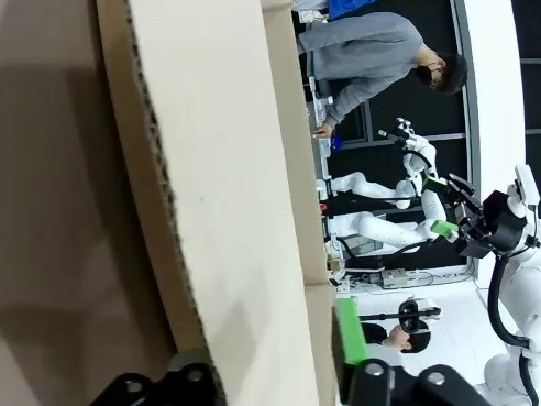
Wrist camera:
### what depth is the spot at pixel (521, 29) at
143.0 inches

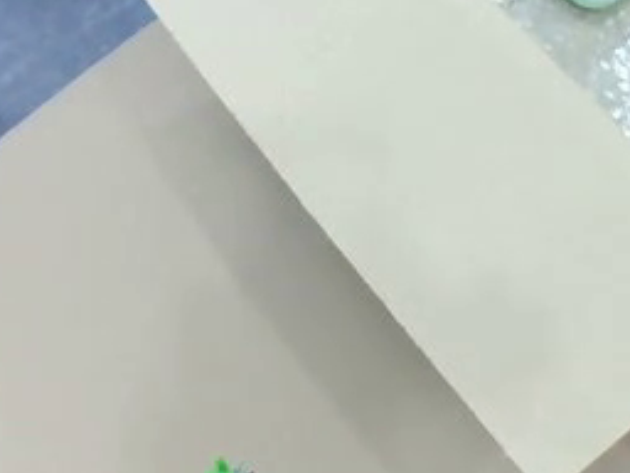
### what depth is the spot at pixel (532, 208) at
14.5 inches

